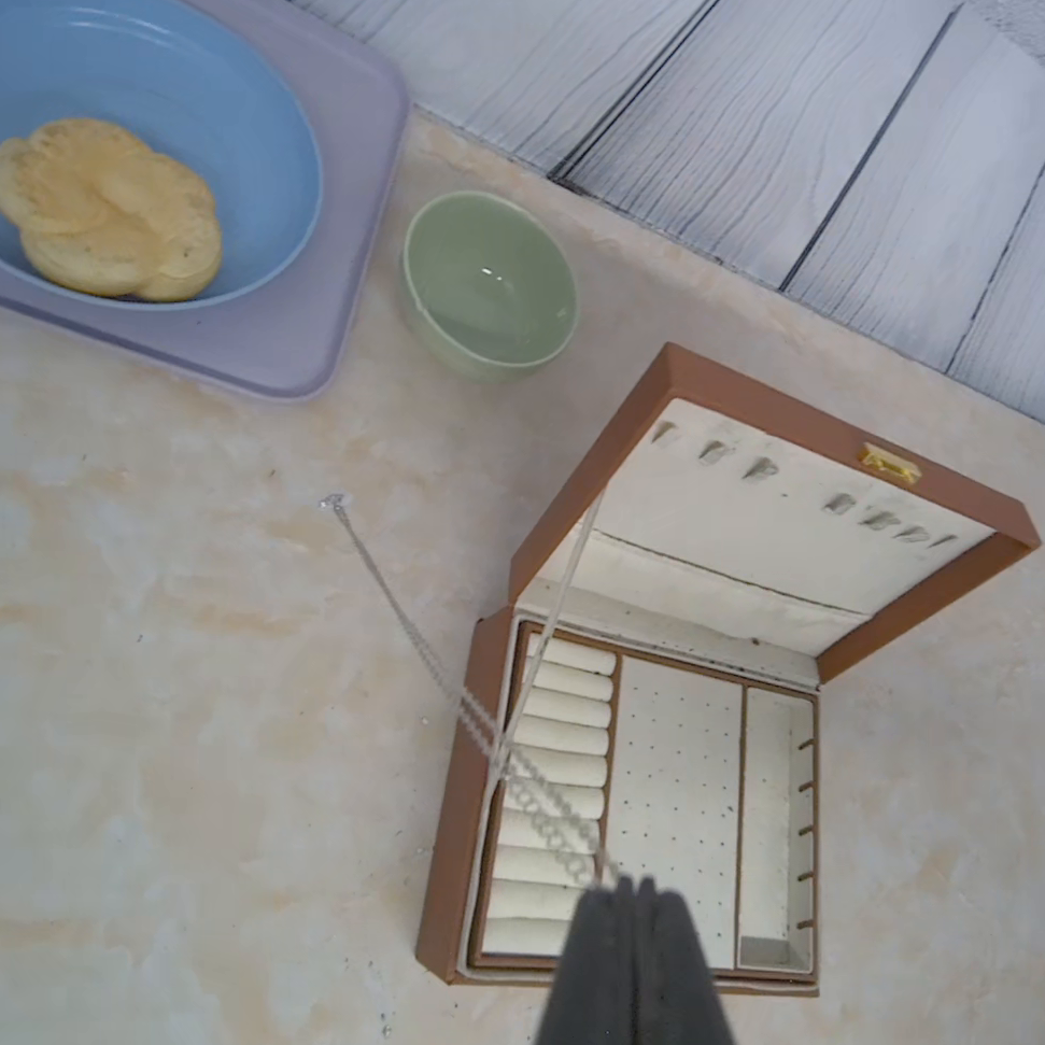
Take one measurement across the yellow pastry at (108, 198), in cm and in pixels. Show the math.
Actual span ≈ 8.7 cm
Edges: (88, 293), (123, 128)
Span in the image = √((123 − 88)² + (293 − 128)²) = 169 px
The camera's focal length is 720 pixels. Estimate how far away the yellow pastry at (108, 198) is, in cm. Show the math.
Depth = focal length × actual span / span in the image = 720 × 8.7 / 169 = 37.1 cm
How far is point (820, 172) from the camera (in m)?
0.58
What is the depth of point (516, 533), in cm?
47.1
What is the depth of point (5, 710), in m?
0.32
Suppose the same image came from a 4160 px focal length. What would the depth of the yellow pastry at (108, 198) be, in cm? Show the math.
Depth = focal length × actual span / span in the image = 4160 × 8.7 / 169 = 214.2 cm
